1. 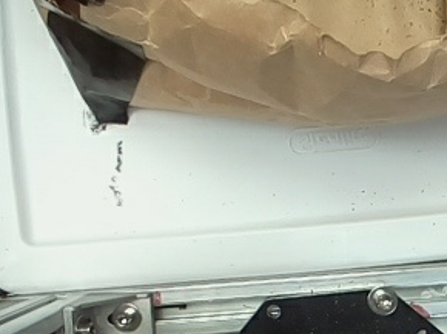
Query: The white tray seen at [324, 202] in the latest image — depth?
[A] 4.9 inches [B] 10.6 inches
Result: [B]
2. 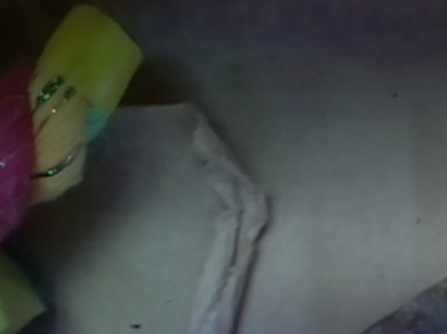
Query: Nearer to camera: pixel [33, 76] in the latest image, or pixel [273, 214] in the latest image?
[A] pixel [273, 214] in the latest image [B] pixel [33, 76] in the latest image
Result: [B]
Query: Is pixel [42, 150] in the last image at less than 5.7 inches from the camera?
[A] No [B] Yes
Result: [B]
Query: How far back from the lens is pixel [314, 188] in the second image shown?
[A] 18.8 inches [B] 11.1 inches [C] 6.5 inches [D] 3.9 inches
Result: [D]
